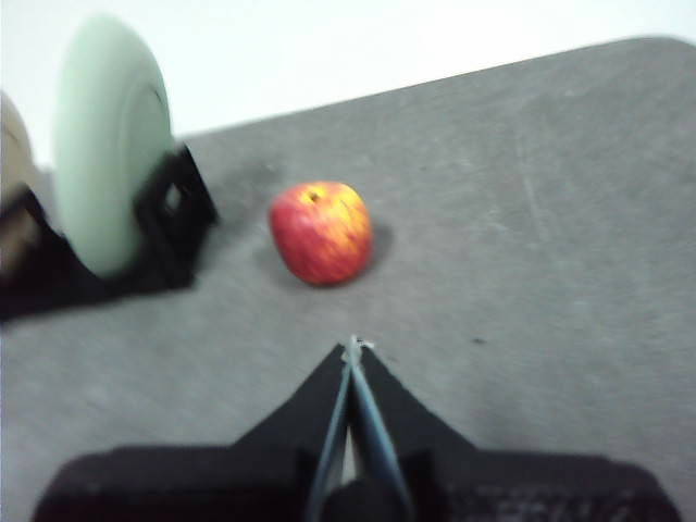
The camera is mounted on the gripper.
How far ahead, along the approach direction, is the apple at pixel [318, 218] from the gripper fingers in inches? 8.5 inches
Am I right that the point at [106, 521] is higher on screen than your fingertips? No
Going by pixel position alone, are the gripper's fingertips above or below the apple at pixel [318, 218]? Below
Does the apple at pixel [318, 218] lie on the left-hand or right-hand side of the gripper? Left
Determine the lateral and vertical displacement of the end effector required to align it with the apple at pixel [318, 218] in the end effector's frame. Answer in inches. Left 1.1 inches / down 0.9 inches
